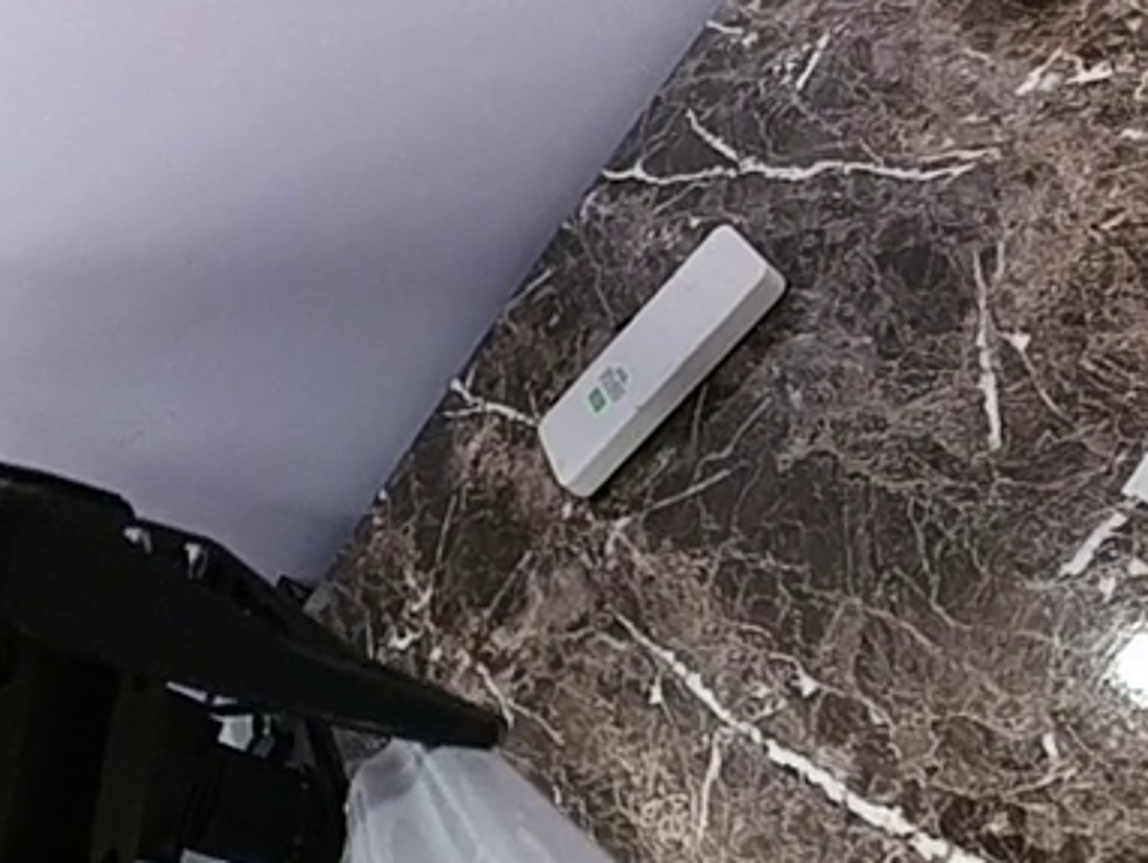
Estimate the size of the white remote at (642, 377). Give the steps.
Actual size: about 13.4 cm
Edge pixels: (557, 472), (755, 254)
Apparent size = sqrt((755 - 557)^2 + (472 - 254)^2) = 294 px
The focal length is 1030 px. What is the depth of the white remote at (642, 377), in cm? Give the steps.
Distance = focal length * actual size / apparent size = 1030 * 13.4 / 294 = 46.9 cm
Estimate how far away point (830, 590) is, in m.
0.345
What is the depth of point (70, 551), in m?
0.137
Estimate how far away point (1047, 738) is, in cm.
25.9
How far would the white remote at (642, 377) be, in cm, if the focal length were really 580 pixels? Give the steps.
Distance = focal length * actual size / apparent size = 580 * 13.4 / 294 = 26.4 cm
